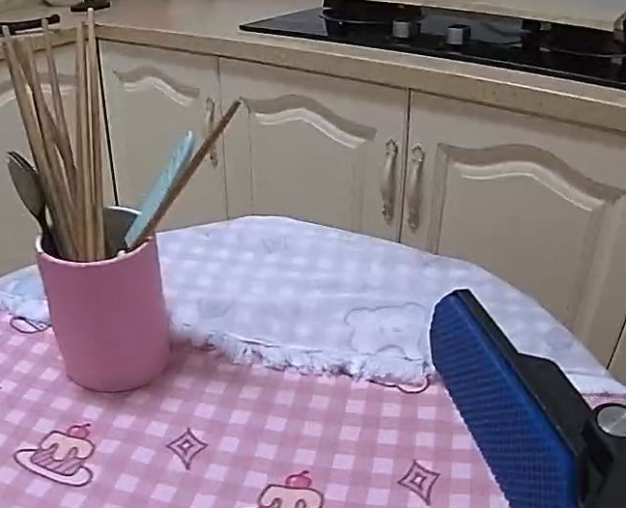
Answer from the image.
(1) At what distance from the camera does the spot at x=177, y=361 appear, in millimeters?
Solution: 430
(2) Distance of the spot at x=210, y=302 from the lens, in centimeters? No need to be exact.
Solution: 49
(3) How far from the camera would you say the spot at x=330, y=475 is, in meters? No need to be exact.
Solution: 0.35
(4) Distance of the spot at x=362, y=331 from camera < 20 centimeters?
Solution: Nope.
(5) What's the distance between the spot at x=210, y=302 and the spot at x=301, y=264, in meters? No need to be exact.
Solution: 0.10
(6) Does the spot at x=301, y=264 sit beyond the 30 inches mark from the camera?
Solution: Nope.
